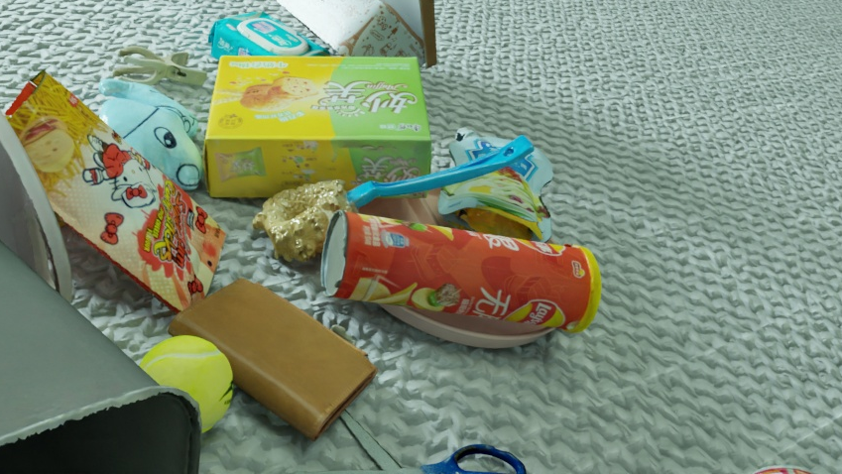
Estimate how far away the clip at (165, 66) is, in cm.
99.9
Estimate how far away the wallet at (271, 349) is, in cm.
66.9
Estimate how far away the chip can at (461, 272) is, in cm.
73.2
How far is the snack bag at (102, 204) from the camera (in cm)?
70.4
